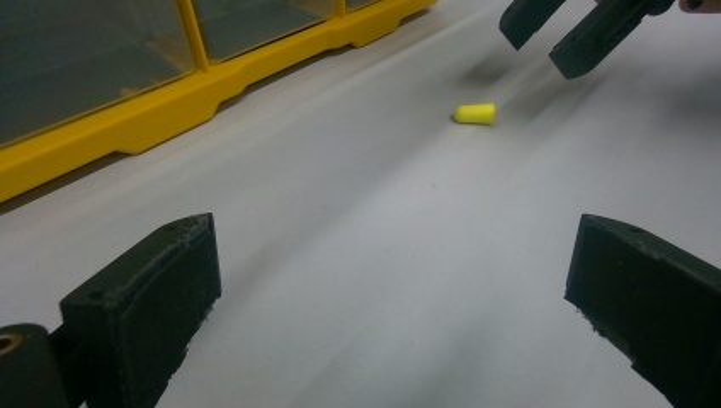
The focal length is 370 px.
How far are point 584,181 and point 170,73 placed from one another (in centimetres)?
24.5

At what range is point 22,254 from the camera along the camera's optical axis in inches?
6.53

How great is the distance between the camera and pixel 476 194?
0.653ft

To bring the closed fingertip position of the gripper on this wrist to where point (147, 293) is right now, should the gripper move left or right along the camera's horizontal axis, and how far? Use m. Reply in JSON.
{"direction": "left", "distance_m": 0.047}

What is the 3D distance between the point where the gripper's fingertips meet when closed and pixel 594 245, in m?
0.06

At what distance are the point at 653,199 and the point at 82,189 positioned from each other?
1.005 feet

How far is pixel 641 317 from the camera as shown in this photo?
2.45 inches

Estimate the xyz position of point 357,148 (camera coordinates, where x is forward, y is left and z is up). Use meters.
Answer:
(0.222, 0.002, 0.033)

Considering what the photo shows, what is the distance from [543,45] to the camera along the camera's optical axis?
0.32 metres

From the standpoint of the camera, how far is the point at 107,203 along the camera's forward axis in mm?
187

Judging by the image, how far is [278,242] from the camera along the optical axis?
0.17m

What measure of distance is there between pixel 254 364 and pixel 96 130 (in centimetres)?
14.4

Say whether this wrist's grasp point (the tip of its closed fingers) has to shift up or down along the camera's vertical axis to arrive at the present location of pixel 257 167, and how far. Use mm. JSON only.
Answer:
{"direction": "up", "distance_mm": 28}

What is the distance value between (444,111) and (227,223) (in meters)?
0.16

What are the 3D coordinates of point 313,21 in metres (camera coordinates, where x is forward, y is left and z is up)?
(0.272, 0.035, 0.136)

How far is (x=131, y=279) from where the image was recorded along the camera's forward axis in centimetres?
6.3

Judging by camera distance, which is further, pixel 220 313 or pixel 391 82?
pixel 391 82

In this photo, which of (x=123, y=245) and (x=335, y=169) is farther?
(x=335, y=169)

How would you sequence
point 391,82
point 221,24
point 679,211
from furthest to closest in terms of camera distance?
point 391,82, point 221,24, point 679,211

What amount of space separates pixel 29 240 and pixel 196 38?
13.2 centimetres

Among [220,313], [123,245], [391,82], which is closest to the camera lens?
[220,313]

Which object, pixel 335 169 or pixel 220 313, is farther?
pixel 335 169

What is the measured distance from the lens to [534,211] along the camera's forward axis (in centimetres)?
19.2

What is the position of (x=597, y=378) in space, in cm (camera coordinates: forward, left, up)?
(13.6, -8.8, -6.5)

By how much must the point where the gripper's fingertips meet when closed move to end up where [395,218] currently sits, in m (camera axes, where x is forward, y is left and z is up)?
(0.073, -0.008, 0.000)

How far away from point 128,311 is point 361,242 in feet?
0.40

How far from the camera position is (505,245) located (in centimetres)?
17.7
